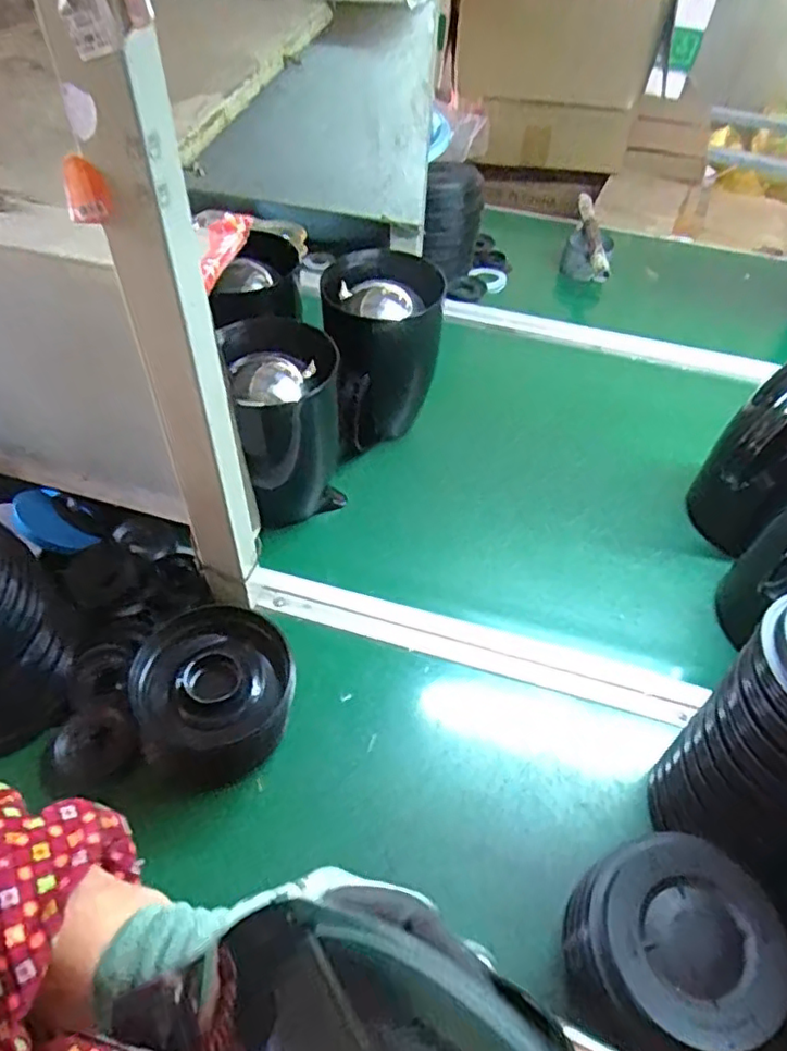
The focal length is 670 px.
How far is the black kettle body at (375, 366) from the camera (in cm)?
75.3
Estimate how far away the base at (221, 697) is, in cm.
54.5
